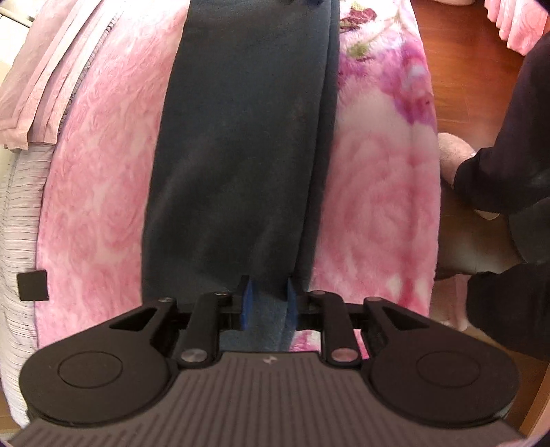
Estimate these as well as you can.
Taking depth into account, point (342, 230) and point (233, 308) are 8.4 cm apart.
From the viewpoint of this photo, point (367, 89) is 15.6 cm away.
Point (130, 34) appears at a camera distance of 45.3 cm.
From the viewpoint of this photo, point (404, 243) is 13.4 cm away.
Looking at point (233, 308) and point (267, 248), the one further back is point (267, 248).
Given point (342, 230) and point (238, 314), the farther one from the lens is point (342, 230).
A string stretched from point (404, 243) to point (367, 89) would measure 11.0 cm.
